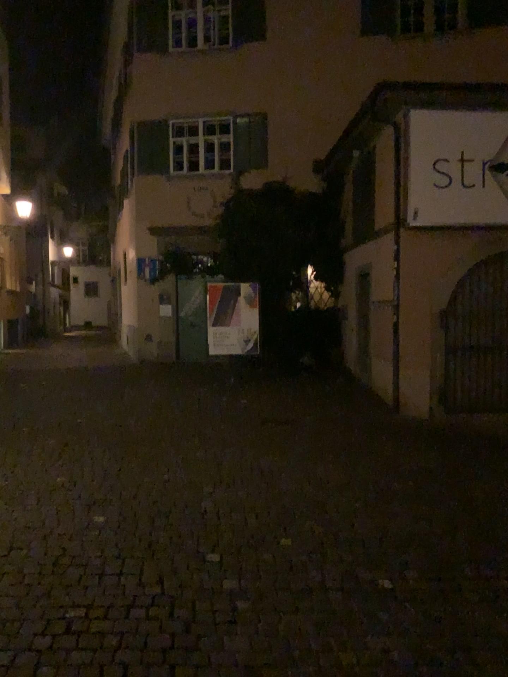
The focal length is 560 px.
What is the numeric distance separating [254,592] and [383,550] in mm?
1071

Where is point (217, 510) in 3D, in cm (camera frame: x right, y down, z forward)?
(-27, 135, 424)

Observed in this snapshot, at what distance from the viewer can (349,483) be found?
4961mm

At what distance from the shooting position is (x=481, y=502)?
4.62 metres

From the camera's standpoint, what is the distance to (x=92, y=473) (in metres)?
4.84

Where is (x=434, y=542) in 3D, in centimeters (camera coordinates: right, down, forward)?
(125, 146, 389)

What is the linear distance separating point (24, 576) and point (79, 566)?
0.30 m

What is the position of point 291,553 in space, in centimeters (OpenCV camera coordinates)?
(24, 142, 361)

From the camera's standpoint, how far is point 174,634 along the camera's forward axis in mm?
2654

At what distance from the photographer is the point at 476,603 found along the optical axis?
3.15 m

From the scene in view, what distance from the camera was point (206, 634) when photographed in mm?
2676

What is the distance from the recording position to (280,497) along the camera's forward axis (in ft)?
15.0

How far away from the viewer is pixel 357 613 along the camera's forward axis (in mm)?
2949

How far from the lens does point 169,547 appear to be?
3566 mm
